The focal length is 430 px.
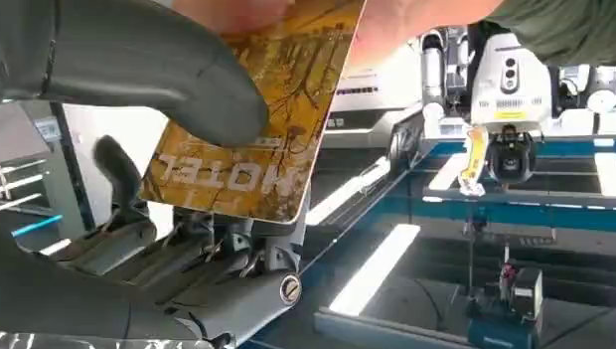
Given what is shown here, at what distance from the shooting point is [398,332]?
88.49 inches

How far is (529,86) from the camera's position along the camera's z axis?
1671 millimetres

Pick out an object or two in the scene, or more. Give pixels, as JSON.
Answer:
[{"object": "gold card", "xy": [275, 110]}]

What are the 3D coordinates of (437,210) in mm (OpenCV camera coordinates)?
(1172, 332, 4057)

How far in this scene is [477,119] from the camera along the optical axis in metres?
1.771

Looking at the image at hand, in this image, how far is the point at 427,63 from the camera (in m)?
1.884

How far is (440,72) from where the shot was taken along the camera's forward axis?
1872mm

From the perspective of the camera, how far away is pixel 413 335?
2.220 metres

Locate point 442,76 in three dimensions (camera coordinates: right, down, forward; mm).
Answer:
(553, -408, 1870)

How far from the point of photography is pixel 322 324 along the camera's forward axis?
245.0 cm

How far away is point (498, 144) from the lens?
190.6 cm
